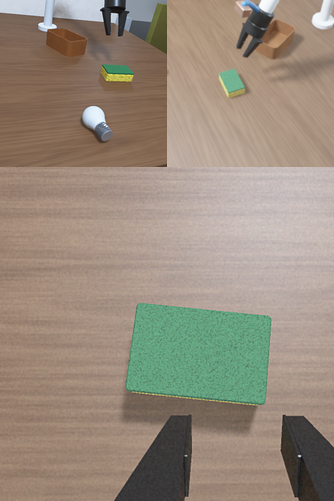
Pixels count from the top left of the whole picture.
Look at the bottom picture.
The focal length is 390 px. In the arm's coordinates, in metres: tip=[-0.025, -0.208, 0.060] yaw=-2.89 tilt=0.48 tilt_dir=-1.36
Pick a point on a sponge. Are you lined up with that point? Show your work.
Sponge: pixel (199, 354)
Spot straight below the gripper: (221, 421)
Offset right in the image ≈ -0.015 m
Offset up in the image ≈ 0.043 m
Image right, in the arm's axes = (cos(yaw), sin(yaw)) = (cos(-2.89), sin(-2.89)) = (-0.969, -0.249)
Image up, in the arm's axes = (-sin(yaw), cos(yaw)) = (0.249, -0.969)
Move = offset right × image right + offset up × image up = -0.015 × (-0.969, -0.249) + 0.043 × (0.249, -0.969) = (0.025, -0.038) m
New position = tip + move = (-0.025, -0.208) + (0.025, -0.038) = (0.000, -0.246) m
Distance to move = √(0.025² + (-0.038)²) = 0.045 m
Lined up (within 0.02 m)? 0.045 ≥ 0.02, so no
